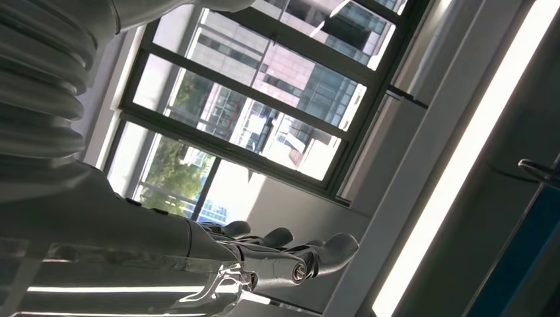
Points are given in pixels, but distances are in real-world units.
Pixel column 409, row 72 and pixel column 286, row 59 sit about 1.02 m from each other.
The image puts pixel column 336, row 154 at a depth of 2.47 m.
The image puts pixel column 409, row 72 at a depth of 2.34 m.
Pixel column 286, row 59 sits 2.35 m from the camera.
Pixel column 285, row 151 appears at a camera distance of 2.46 m.
The camera is separated from pixel column 259, row 130 by 2.43 m.
